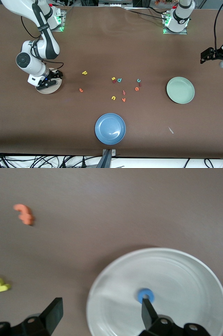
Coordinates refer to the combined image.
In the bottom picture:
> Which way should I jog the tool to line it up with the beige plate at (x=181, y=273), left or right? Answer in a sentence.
To grasp the beige plate at (x=181, y=273), the jaws have to slide right.
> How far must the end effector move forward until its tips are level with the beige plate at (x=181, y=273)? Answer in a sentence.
The axial distance from the jaws to the beige plate at (x=181, y=273) is 0.037 metres.
